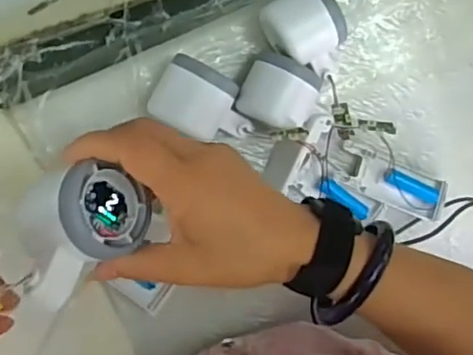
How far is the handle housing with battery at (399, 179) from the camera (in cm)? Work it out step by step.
Opposite edges: (342, 151), (445, 197)
True size ≈ 10.1 cm
Size in the image = √((445 - 342)² + (197 - 151)²) = 113 px
Focal length ≈ 610 px
Depth = focal length · true size / size in the image = 610 · 10.1 / 113 = 54.5 cm
